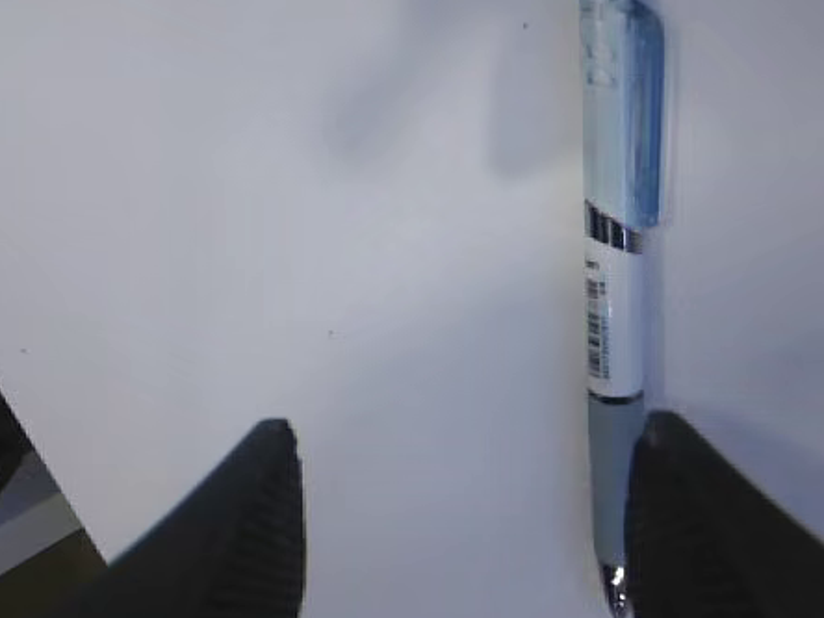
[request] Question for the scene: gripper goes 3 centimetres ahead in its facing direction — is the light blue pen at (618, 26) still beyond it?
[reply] yes
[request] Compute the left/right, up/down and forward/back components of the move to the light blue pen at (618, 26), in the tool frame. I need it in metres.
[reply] 0.032 metres to the right, 0.040 metres up, 0.073 metres forward
